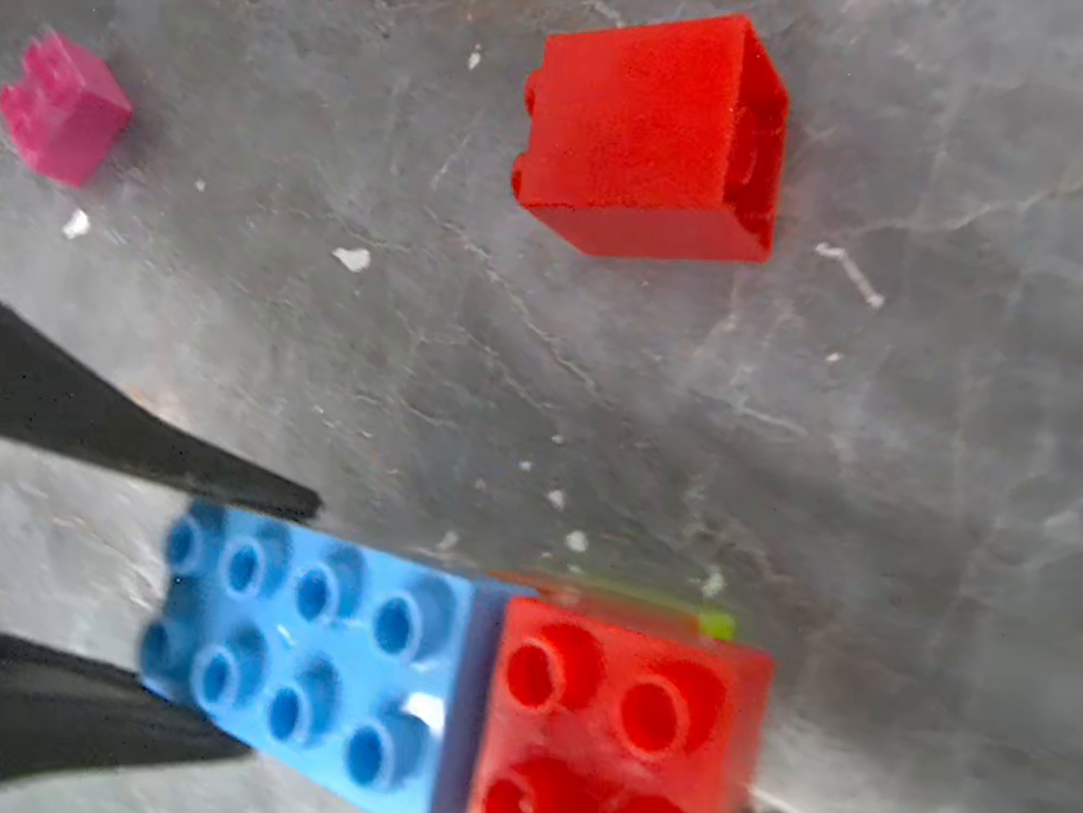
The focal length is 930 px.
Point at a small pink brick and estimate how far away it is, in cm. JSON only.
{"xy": [64, 107], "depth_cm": 28.3}
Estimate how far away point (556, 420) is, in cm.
19.5
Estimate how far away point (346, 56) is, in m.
0.249
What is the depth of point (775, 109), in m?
0.173
